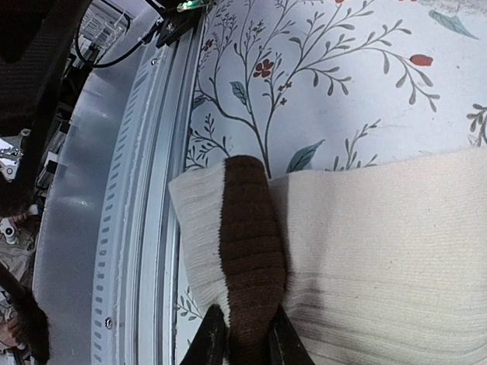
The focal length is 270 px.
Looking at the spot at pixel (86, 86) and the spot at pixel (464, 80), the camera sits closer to the spot at pixel (464, 80).
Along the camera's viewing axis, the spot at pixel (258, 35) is 7 inches out.
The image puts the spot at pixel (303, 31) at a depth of 6 inches.
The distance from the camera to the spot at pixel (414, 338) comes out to 3 inches.
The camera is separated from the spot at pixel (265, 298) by 3 inches.
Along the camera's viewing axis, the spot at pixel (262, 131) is 6 inches out.
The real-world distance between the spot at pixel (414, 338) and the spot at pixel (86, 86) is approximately 31 inches.
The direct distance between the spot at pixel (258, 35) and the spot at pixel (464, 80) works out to 6 inches.
